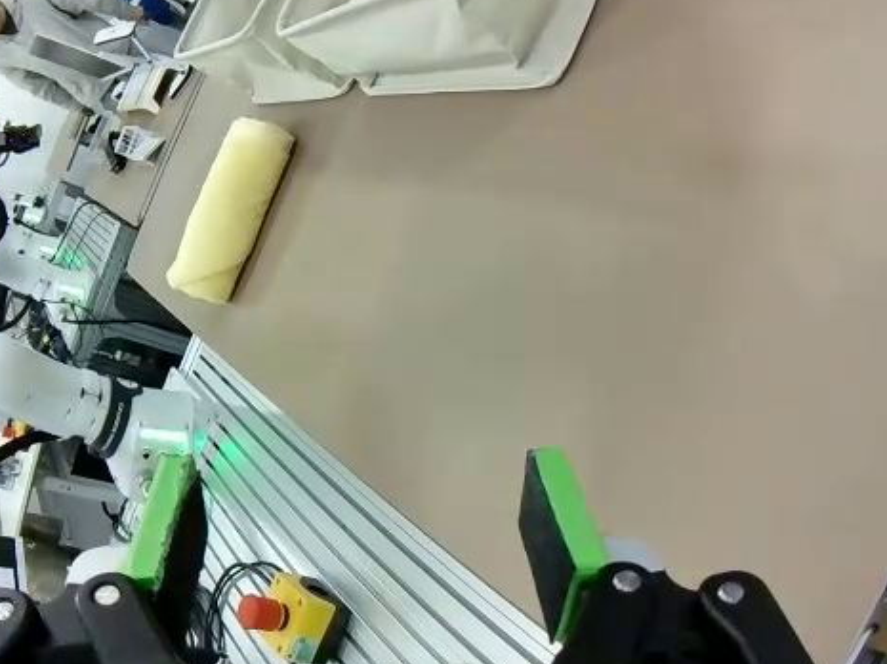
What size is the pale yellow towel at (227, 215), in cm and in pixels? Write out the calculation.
Real span ~ 20.9 cm
Endpoints: (195, 297), (264, 123)
Span in pixels = sqrt((264 - 195)**2 + (297 - 123)**2) = 187 px
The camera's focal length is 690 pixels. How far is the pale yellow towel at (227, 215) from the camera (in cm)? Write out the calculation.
Depth = focal length * real span / span in pixels = 690 * 20.9 / 187 = 77.1 cm
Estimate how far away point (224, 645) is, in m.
0.834
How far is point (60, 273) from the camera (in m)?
2.017
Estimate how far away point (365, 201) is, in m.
0.629
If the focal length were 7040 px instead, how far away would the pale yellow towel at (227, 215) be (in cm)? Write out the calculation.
Depth = focal length * real span / span in pixels = 7040 * 20.9 / 187 = 786.8 cm
